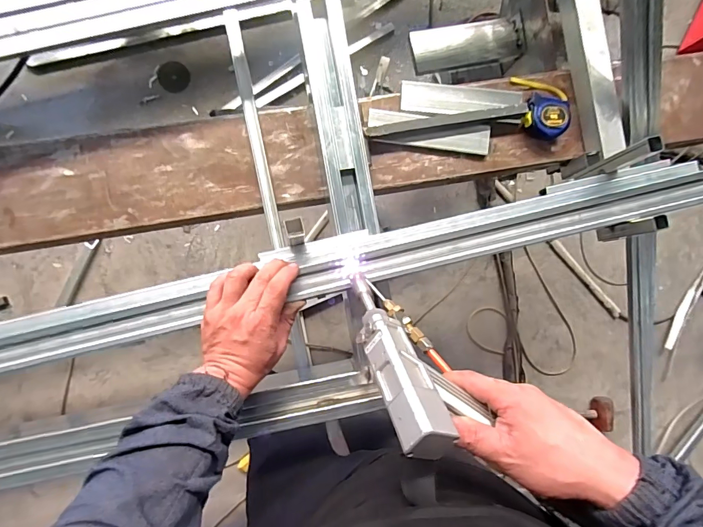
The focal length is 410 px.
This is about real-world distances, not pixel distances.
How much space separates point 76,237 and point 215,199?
213mm

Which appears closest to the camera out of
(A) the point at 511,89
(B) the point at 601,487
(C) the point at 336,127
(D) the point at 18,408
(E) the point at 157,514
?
(B) the point at 601,487

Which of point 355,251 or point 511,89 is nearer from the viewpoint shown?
point 355,251

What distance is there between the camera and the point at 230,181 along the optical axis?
2.115ft

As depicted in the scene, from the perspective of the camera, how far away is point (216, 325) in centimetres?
45.9

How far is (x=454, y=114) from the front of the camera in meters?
0.656

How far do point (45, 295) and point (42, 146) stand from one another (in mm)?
792

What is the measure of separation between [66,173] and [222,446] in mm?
477

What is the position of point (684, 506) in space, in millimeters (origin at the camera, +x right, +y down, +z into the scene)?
(227, 166, 265)

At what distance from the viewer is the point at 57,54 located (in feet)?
4.280

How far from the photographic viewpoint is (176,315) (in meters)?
0.497

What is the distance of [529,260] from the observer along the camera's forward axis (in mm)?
1340

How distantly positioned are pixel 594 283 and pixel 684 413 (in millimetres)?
545

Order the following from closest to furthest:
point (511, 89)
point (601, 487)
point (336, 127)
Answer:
point (601, 487)
point (336, 127)
point (511, 89)

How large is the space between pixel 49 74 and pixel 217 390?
132.2 cm

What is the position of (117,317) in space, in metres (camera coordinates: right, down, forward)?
(-0.281, 0.066, 0.496)

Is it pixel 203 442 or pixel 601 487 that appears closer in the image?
pixel 601 487

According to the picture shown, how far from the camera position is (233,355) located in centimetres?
45.3

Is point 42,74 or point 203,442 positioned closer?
point 203,442

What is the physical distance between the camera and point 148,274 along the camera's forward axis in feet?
4.139

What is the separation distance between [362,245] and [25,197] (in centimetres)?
50.1

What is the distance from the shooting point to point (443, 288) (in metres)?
1.322

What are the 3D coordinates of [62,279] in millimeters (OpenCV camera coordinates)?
(-848, 50, 1225)
